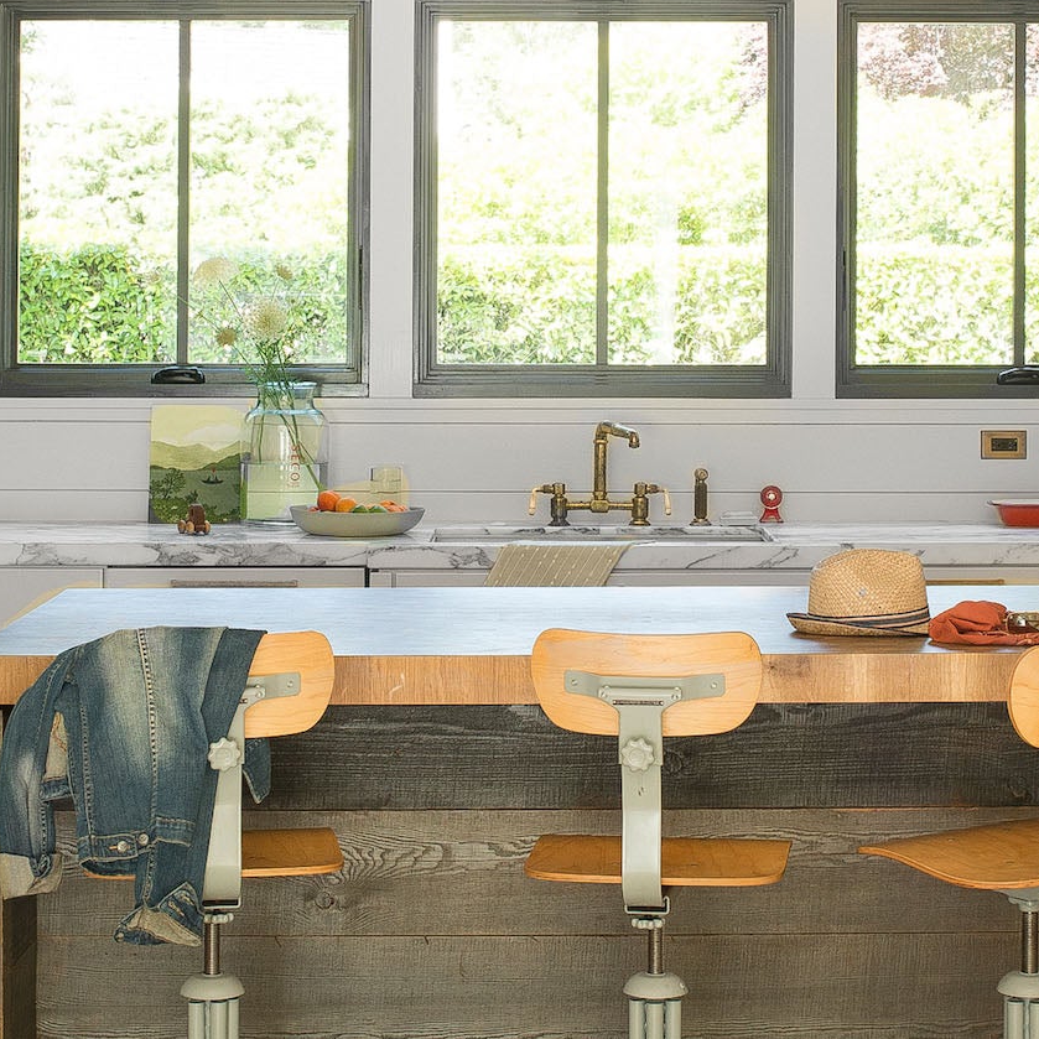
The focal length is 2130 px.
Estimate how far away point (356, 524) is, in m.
5.246
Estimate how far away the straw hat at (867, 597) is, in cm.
343.4
